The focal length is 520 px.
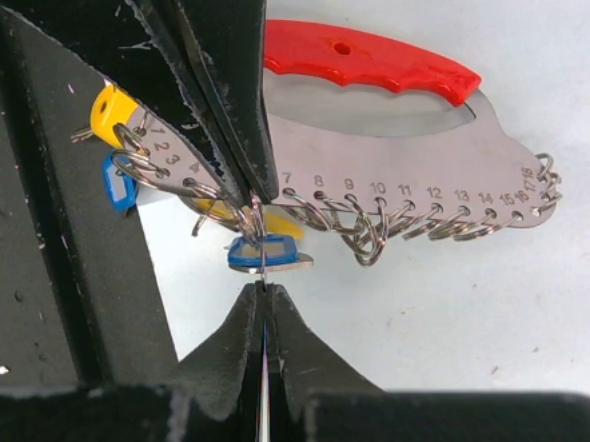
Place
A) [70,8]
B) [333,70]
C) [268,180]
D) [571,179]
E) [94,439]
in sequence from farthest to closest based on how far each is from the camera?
[571,179], [333,70], [268,180], [70,8], [94,439]

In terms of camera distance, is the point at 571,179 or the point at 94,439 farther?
the point at 571,179

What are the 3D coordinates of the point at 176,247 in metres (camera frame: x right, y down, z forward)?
(-0.050, 0.011, 0.219)

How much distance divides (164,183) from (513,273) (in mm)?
157

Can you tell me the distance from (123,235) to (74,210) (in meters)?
0.025

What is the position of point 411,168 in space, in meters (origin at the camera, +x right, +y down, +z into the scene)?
(0.040, -0.018, 0.184)

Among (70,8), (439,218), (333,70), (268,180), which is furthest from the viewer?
(333,70)

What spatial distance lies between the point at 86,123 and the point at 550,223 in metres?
0.206

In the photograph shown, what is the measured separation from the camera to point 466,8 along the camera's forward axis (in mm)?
221

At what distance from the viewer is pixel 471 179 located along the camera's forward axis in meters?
0.189

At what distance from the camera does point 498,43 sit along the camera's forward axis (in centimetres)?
22.4

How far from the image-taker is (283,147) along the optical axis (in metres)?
0.174

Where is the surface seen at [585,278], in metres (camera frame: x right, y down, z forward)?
(0.128, 0.026, 0.235)

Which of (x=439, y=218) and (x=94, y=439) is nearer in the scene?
(x=94, y=439)

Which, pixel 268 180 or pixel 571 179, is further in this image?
pixel 571 179

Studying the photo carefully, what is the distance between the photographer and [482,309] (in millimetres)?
233

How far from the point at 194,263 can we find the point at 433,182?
0.103 metres

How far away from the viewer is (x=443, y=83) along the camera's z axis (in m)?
0.213

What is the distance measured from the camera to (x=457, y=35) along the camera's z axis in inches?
8.73

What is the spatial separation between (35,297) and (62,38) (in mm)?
164

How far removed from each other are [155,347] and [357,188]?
0.389 feet

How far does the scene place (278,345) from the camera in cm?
9.7

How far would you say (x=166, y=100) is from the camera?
102mm
